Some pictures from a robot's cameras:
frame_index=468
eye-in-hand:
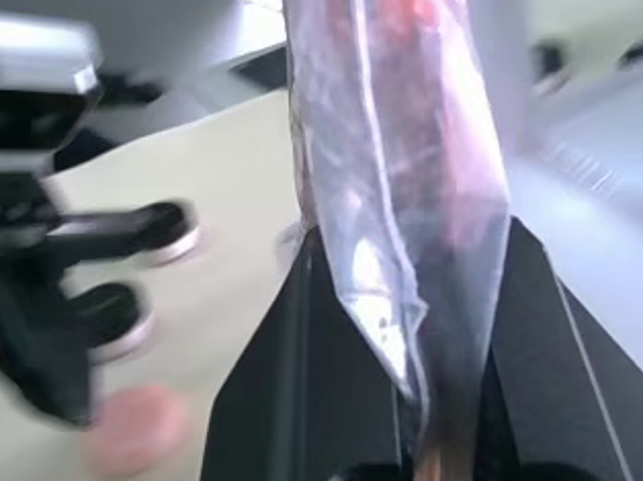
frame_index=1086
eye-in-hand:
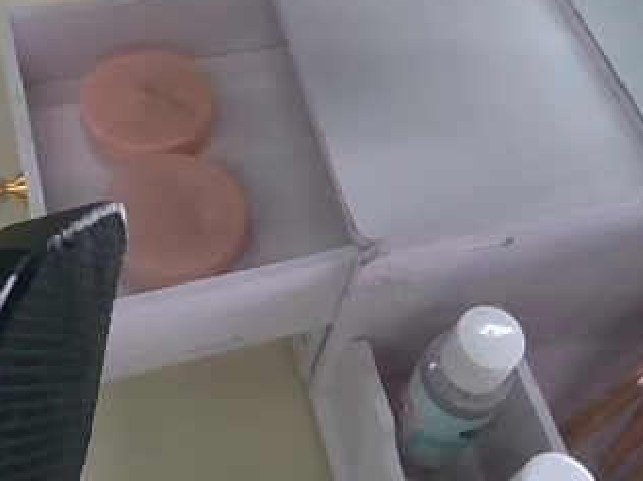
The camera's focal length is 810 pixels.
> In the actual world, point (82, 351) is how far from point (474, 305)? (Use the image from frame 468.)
23.1 cm
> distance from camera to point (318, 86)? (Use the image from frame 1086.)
29.8 cm
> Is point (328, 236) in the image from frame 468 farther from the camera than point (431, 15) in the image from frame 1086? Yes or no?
No
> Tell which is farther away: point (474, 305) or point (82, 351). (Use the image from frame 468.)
Point (82, 351)
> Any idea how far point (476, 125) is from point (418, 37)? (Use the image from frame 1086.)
5.0 cm
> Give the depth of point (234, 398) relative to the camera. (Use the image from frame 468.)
6.4 cm
